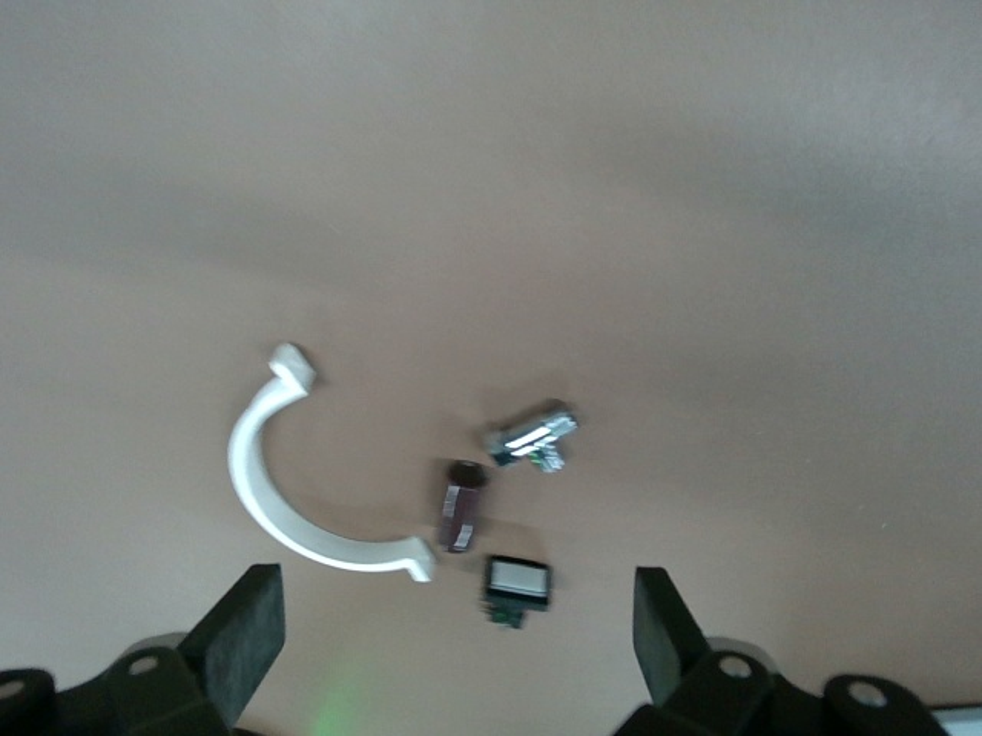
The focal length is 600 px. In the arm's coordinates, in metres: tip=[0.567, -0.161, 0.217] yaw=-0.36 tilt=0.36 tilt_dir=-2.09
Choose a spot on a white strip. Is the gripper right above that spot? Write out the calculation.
White strip: at (287, 528)
Where the gripper would land: (498, 318)
Offset right in the image ≈ -0.158 m
Offset up in the image ≈ -0.159 m
Image right, in the arm's axes = (cos(yaw), sin(yaw)) = (cos(-0.36), sin(-0.36)) = (0.936, -0.352)
Image up, in the arm's axes = (-sin(yaw), cos(yaw)) = (0.352, 0.936)
Move = offset right × image right + offset up × image up = -0.158 × (0.936, -0.352) + (-0.159) × (0.352, 0.936) = (-0.204, -0.093) m
Goal = tip + move = (0.567, -0.161) + (-0.204, -0.093) = (0.363, -0.254) m
Distance to move = √((-0.204)² + (-0.093)²) = 0.224 m
Lined up (within 0.02 m)? 0.224 ≥ 0.02, so no
